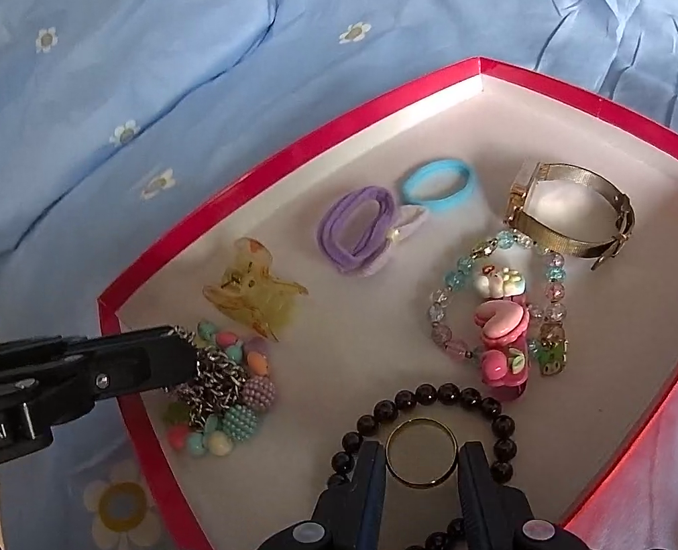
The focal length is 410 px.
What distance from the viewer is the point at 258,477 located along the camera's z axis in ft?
0.44

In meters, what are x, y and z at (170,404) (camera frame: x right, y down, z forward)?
(-0.075, 0.052, 0.163)

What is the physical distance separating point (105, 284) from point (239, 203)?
163mm

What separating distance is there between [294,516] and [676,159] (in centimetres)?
25.1

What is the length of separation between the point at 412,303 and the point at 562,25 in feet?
1.15

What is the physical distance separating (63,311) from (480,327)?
338mm

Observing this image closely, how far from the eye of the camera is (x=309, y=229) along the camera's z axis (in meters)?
0.21

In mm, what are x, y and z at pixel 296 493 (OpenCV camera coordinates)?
(-17, 73, 126)

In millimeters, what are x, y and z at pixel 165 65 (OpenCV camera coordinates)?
(-284, -336, 551)

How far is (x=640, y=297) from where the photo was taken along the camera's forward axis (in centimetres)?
13.0

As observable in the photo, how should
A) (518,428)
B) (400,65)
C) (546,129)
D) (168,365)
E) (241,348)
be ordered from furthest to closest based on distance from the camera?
1. (400,65)
2. (546,129)
3. (241,348)
4. (168,365)
5. (518,428)

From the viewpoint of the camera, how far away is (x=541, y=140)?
214mm

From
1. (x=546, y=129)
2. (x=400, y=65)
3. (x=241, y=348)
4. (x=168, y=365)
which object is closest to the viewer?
(x=168, y=365)

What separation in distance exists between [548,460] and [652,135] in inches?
7.39

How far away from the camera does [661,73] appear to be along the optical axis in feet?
0.81

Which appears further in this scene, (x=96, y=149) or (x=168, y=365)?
(x=96, y=149)

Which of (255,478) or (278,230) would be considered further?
(278,230)

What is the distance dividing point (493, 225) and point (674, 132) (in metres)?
0.12

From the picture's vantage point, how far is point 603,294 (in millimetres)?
137

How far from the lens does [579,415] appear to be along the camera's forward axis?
0.11m

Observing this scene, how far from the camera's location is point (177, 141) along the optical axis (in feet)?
1.46

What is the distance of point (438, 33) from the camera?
0.40 metres

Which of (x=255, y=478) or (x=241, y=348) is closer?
(x=255, y=478)
